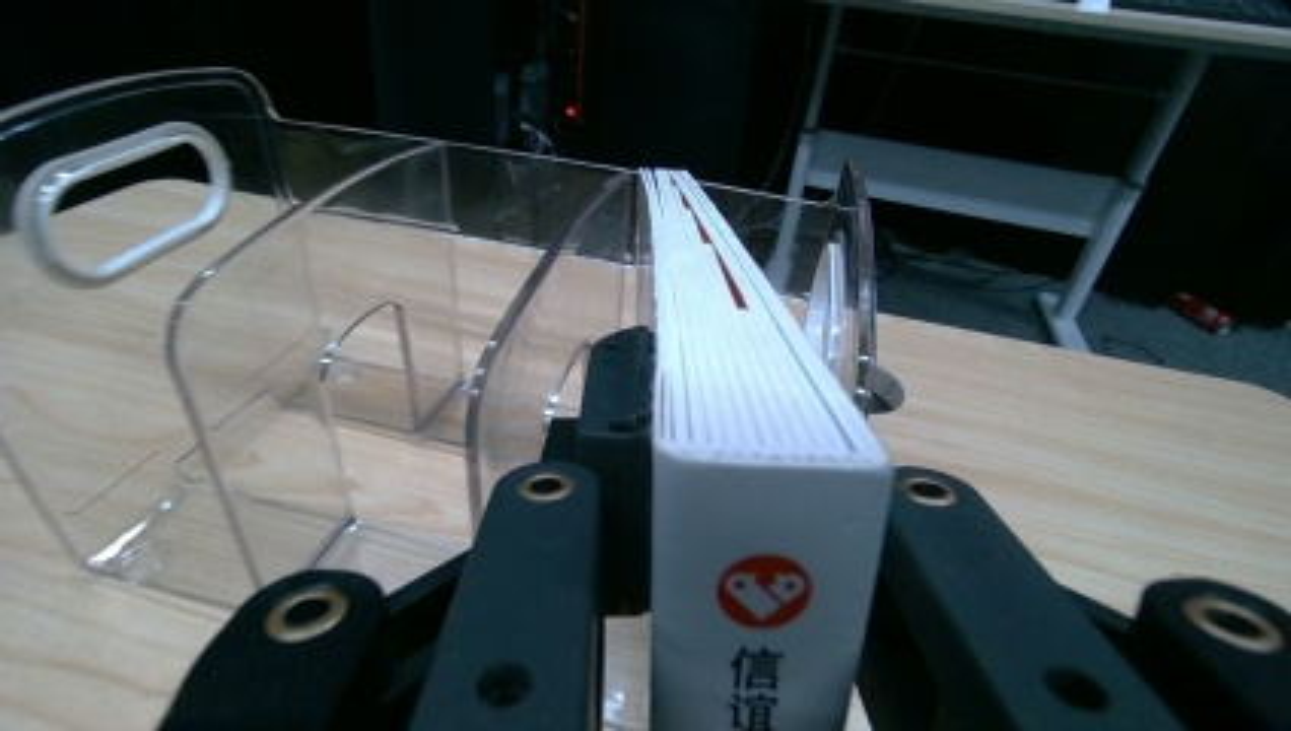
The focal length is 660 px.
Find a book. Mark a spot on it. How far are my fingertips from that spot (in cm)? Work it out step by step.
Where the fingertips would meet: at (696, 404), depth ≈ 11.2 cm
Book: at (771, 464), depth ≈ 5.7 cm
Forward = object depth - fingertip depth = 5.7 - 11.2 = -5.5 cm
Right of the fingertips ≈ 0.2 cm
Down from the fingertips ≈ 0.2 cm
Distance = sqrt(forward^2 + right^2 + down^2) = sqrt((-5.5)^2 + 0.2^2 + 0.2^2) = 5.5 cm
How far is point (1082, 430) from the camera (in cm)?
34.3
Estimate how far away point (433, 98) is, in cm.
128.4
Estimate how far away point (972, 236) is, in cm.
191.8
